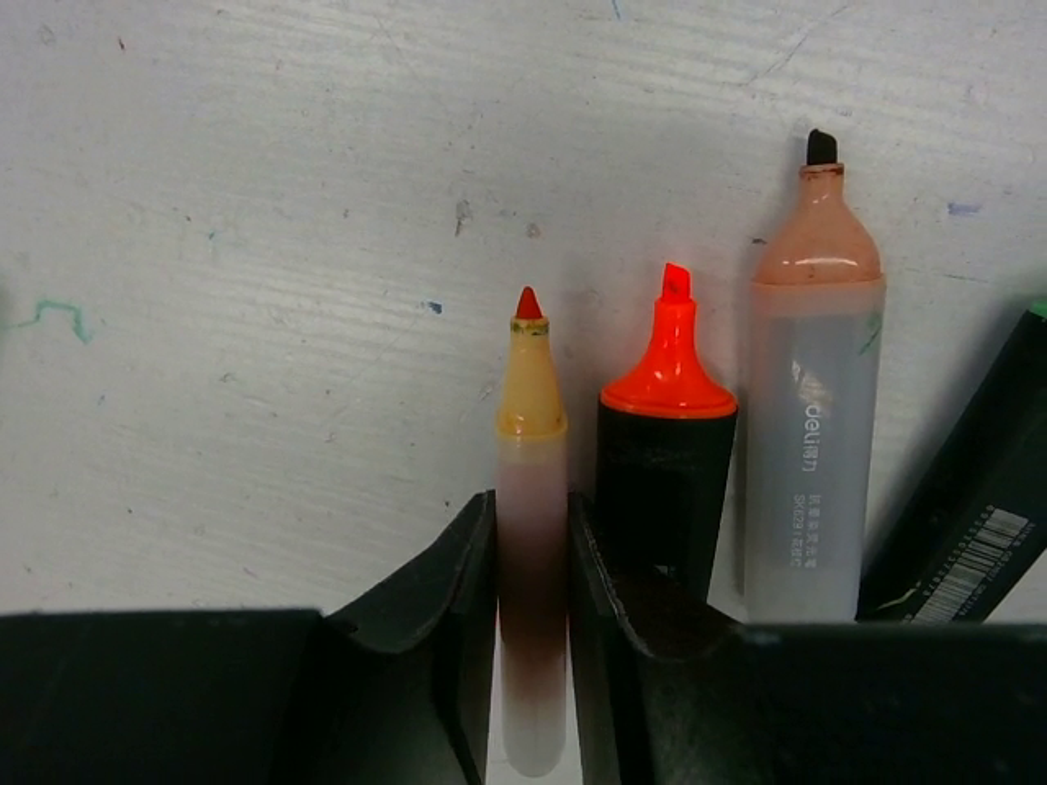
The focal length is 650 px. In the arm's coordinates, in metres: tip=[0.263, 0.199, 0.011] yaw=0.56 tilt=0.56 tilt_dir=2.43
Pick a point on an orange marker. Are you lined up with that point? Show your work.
Orange marker: pixel (666, 417)
Where the gripper would land: (530, 479)
Error right in the image ≈ 0.030 m
Error up in the image ≈ 0.023 m
Image right, in the arm's axes = (cos(yaw), sin(yaw)) = (cos(0.56), sin(0.56)) = (0.847, 0.531)
Image up, in the arm's axes = (-sin(yaw), cos(yaw)) = (-0.531, 0.847)
Move = error right × image right + error up × image up = 0.030 × (0.847, 0.531) + 0.023 × (-0.531, 0.847) = (0.013, 0.035) m
New position = tip + move = (0.263, 0.199) + (0.013, 0.035) = (0.276, 0.234) m
Distance to move = √(0.013² + 0.035²) = 0.037 m
Lined up (within 0.02 m)? 0.037 ≥ 0.02, so no
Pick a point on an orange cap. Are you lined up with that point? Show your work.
Orange cap: pixel (671, 385)
Where the gripper would land: (530, 479)
Error right in the image ≈ 0.031 m
Error up in the image ≈ 0.028 m
Image right, in the arm's axes = (cos(yaw), sin(yaw)) = (cos(0.56), sin(0.56)) = (0.847, 0.531)
Image up, in the arm's axes = (-sin(yaw), cos(yaw)) = (-0.531, 0.847)
Move = error right × image right + error up × image up = 0.031 × (0.847, 0.531) + 0.028 × (-0.531, 0.847) = (0.011, 0.040) m
New position = tip + move = (0.263, 0.199) + (0.011, 0.040) = (0.274, 0.239) m
Distance to move = √(0.011² + 0.040²) = 0.041 m
Lined up (within 0.02 m)? 0.041 ≥ 0.02, so no
